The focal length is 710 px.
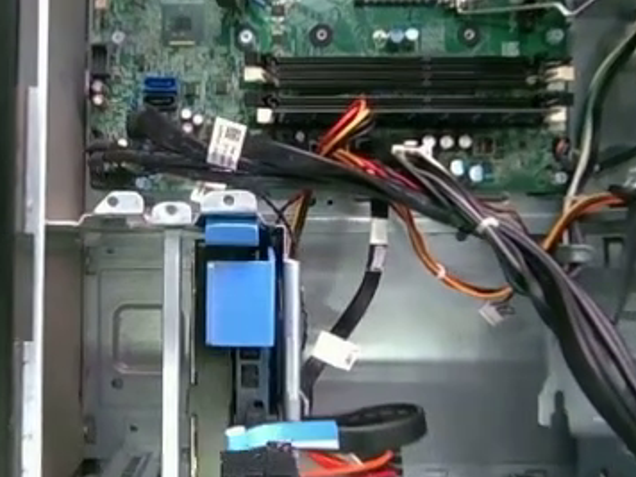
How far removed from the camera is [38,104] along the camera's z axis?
0.664 ft

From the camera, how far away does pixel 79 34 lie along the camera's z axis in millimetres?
339

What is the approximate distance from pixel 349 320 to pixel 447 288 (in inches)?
2.99

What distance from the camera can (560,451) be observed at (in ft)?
1.282

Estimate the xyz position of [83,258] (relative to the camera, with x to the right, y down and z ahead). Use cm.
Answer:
(-12.3, 1.1, 36.1)

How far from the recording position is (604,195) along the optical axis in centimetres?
35.0

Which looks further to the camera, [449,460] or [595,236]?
[449,460]

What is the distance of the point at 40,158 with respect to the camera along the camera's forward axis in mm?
202

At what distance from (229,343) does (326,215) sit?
0.167 metres

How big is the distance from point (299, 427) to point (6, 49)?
0.467ft

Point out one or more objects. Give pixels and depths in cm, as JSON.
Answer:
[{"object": "blue handle", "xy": [238, 297], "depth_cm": 21.8}]

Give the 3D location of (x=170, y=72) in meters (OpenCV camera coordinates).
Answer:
(-0.075, -0.085, 0.354)

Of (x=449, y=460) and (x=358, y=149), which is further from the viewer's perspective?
(x=449, y=460)

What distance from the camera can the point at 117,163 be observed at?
31.3 centimetres

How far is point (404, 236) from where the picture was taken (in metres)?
0.383

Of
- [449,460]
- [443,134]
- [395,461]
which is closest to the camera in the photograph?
[395,461]

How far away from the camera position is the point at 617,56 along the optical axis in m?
0.369

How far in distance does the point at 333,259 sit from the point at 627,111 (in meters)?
0.168
